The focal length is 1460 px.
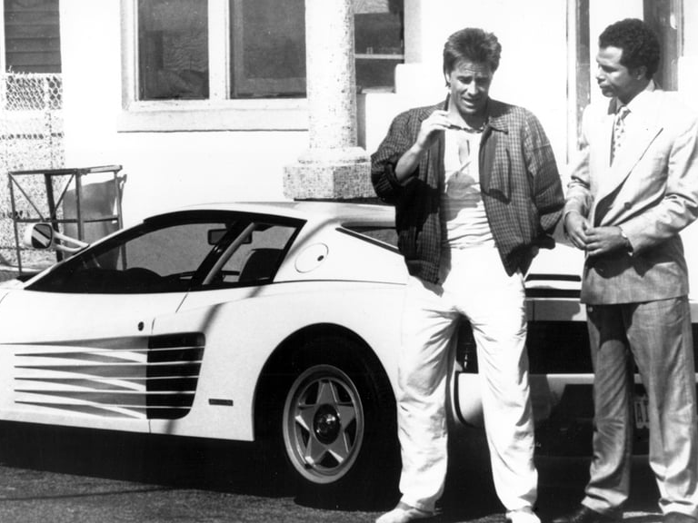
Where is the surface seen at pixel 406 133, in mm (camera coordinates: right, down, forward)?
(223, -493, 5665)

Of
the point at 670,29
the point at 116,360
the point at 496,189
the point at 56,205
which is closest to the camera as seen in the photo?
the point at 496,189

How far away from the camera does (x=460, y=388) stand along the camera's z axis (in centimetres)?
562

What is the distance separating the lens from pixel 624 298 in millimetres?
5470

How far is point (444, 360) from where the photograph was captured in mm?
5587

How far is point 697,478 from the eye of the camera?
543cm

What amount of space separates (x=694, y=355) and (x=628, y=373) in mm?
379

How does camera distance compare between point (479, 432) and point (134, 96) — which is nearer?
point (479, 432)

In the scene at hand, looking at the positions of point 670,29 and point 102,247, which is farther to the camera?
point 670,29

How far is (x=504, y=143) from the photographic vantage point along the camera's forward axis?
5.61 metres

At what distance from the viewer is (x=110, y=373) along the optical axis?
260 inches

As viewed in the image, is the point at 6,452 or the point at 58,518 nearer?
the point at 58,518

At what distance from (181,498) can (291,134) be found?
20.6 feet

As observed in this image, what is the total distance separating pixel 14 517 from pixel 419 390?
68.9 inches

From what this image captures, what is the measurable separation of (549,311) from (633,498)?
100 cm

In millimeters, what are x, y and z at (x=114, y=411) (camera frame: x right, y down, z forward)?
(-1063, 681, 6597)

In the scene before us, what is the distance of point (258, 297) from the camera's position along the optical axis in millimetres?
6292

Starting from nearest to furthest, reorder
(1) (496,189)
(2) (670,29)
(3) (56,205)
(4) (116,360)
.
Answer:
(1) (496,189) → (4) (116,360) → (2) (670,29) → (3) (56,205)

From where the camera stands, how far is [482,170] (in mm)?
5587

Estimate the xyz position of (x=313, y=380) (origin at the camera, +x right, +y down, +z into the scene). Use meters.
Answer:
(-0.15, 0.49, 6.05)

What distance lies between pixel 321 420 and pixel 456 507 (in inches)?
26.2

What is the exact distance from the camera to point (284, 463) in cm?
615

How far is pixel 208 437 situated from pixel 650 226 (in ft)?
7.02
